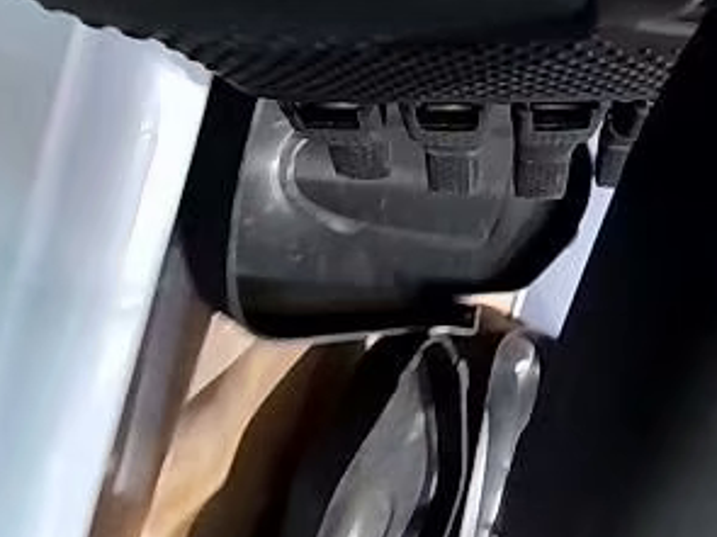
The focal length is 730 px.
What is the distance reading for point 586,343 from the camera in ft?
0.218

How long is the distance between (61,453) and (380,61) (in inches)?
6.44

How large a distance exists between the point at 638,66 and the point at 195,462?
1.083 feet

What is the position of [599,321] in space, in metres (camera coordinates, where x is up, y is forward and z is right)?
(-0.005, 0.065, 0.022)

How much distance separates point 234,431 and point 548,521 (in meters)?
0.315

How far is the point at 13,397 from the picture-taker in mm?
234

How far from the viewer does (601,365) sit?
0.065 m

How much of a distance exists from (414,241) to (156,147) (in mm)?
213

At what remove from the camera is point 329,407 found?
1.344 feet

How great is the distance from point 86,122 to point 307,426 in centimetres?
22.4

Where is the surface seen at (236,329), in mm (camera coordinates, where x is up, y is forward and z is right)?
(-28, 356, -54)

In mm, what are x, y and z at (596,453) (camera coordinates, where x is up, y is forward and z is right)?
(-17, 66, 22)

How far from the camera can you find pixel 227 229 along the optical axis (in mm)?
315

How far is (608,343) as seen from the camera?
64mm

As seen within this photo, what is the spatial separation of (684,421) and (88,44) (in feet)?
0.700

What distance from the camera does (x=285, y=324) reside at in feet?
1.148

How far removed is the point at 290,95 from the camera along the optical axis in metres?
0.094

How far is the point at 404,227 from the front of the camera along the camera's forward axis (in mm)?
388
